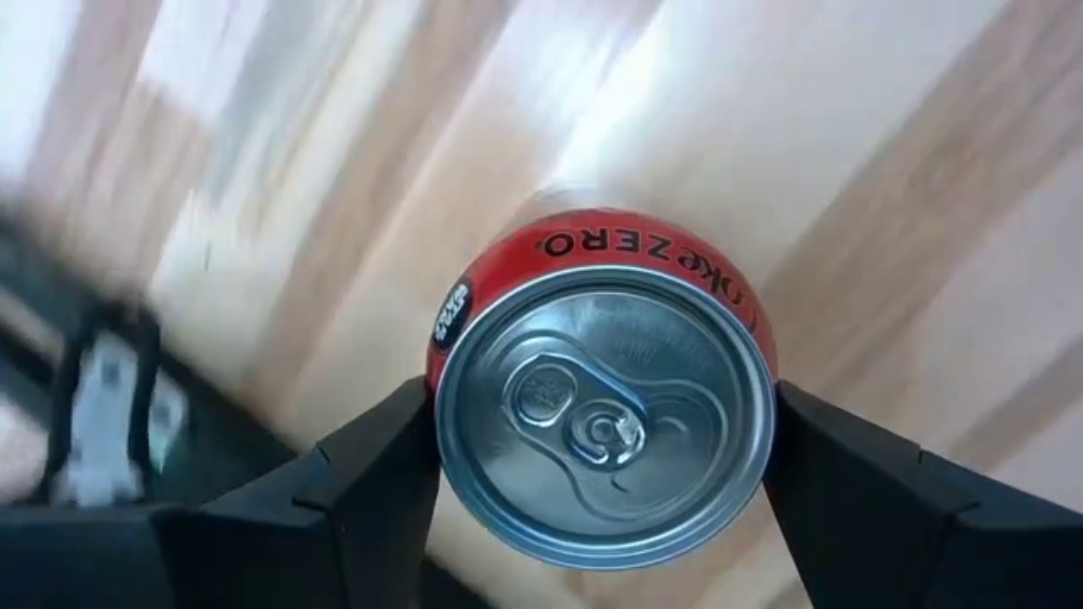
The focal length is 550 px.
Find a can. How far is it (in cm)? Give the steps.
Location: (603, 366)
Endpoints: (601, 208), (601, 569)
Span in pixels = 569 - 208 = 361 px
Actual span ≈ 6.1 cm
Distance from the camera = focal length · actual span / span in pixels = 550 · 6.1 / 361 = 9.3 cm
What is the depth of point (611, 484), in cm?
9.0
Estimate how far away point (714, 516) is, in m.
0.091
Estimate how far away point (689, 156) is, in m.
0.197
